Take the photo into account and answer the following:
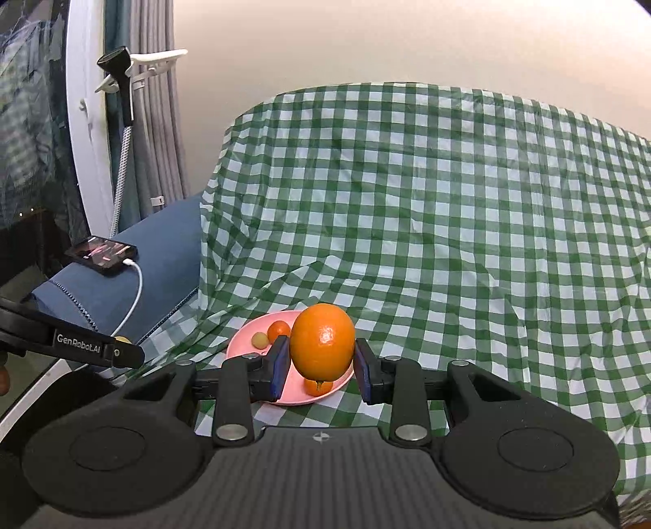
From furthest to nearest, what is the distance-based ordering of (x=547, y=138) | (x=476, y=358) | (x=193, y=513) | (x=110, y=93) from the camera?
(x=110, y=93) → (x=547, y=138) → (x=476, y=358) → (x=193, y=513)

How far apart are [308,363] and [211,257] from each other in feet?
1.683

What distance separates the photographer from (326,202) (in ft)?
2.441

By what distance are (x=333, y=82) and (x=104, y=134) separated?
835 millimetres

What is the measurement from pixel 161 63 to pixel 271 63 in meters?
0.377

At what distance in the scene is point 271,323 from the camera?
492 mm

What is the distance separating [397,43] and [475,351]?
33.90 inches

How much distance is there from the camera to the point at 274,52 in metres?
0.825

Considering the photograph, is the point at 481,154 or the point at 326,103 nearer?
the point at 481,154

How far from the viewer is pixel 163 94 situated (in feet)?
2.964

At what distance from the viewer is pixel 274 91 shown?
2.933ft

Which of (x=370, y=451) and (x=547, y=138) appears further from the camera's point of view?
(x=547, y=138)

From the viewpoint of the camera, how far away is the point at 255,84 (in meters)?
0.901

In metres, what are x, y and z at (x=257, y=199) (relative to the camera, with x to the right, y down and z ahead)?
(-0.166, -0.185, 0.745)

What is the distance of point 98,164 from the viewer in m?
0.915

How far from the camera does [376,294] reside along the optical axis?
2.000ft

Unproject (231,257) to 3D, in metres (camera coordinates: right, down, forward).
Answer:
(-0.208, -0.033, 0.675)

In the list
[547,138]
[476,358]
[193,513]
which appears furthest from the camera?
[547,138]

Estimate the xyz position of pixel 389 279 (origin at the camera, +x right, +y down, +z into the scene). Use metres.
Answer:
(0.145, 0.015, 0.655)

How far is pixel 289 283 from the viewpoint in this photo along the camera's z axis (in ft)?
2.102

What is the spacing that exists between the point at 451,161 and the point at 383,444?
2.488 ft

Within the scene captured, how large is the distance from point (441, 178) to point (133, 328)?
72.2 centimetres

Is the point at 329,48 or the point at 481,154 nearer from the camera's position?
the point at 481,154
